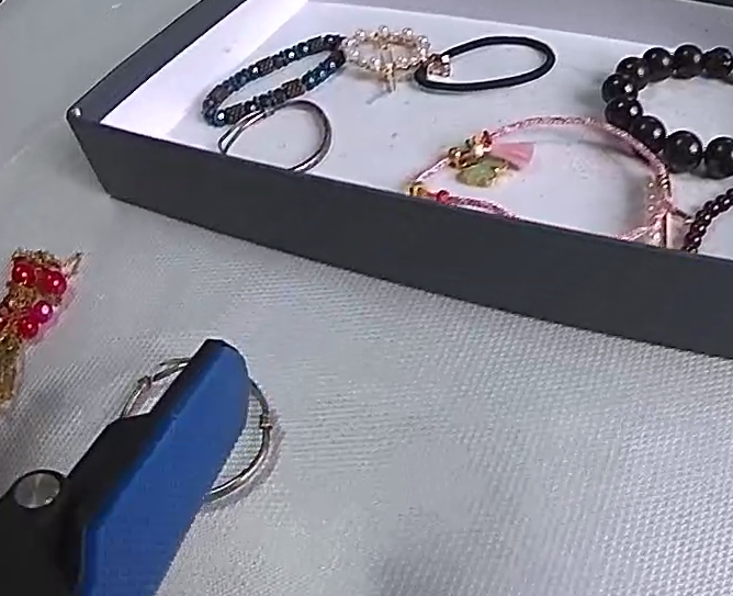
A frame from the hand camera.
Quick one: depth of pixel column 436, row 270? (Unit: millimeters) Say it as you would aloud. -> one hundred ninety-eight millimetres
Measure how much further back pixel column 243, row 1 is relative to pixel column 272, row 414. (Unit: millimeters) Say it as you would aloud. -> one hundred twelve millimetres
What distance separates pixel column 630, row 339 from the camera? (Unit: millimeters) Say it as you would aloud. -> one hundred eighty-five millimetres
Who's closer to the camera, pixel column 323, row 267 or pixel column 262, row 394? -> pixel column 262, row 394
